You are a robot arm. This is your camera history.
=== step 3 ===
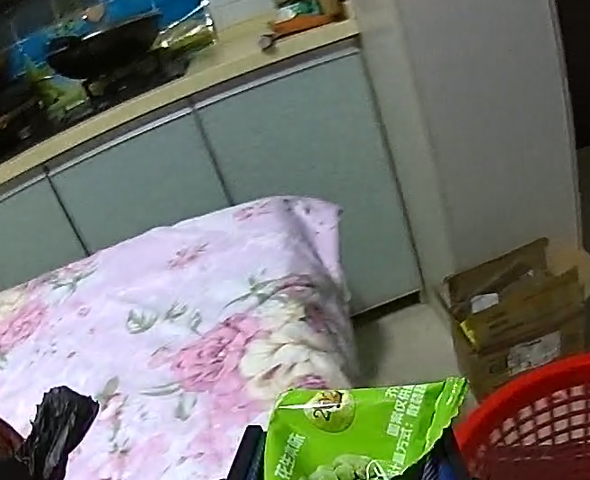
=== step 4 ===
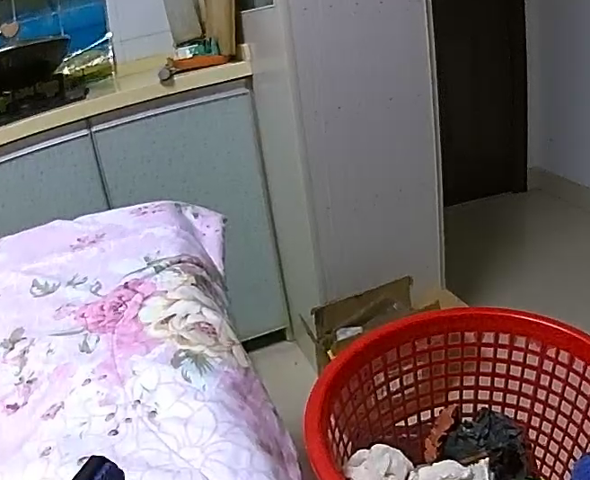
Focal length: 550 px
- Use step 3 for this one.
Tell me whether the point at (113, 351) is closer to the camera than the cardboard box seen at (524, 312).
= yep
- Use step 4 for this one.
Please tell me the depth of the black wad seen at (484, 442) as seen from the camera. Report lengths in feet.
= 1.1
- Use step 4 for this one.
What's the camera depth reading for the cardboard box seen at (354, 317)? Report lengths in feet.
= 4.1
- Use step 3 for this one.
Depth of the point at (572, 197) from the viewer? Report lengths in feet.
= 3.6
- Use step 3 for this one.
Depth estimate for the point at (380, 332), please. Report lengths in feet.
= 4.7
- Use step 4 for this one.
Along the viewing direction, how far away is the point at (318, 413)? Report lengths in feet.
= 1.0
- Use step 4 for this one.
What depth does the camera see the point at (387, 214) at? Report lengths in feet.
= 3.9
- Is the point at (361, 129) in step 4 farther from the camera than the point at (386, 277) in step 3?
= nope
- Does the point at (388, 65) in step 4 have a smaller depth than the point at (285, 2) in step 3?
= yep
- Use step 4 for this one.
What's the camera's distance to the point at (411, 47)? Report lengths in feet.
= 3.5
